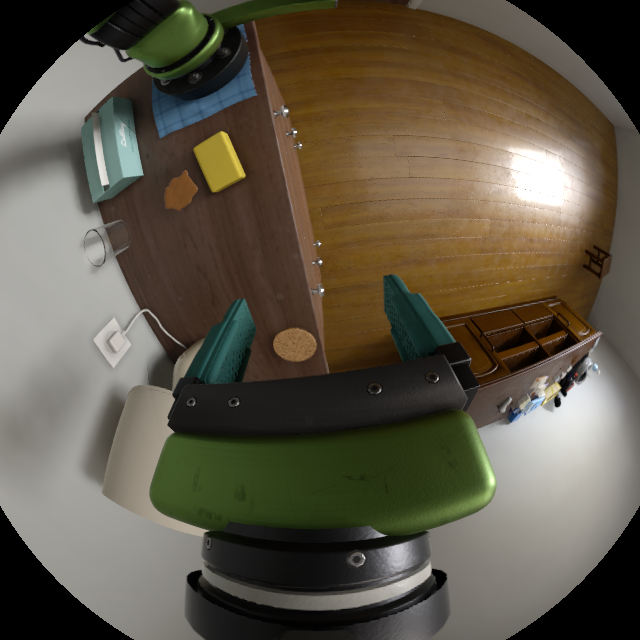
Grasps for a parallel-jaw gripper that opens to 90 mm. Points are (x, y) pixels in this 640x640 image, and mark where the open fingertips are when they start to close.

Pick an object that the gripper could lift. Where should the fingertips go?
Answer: [[201, 172], [244, 152]]

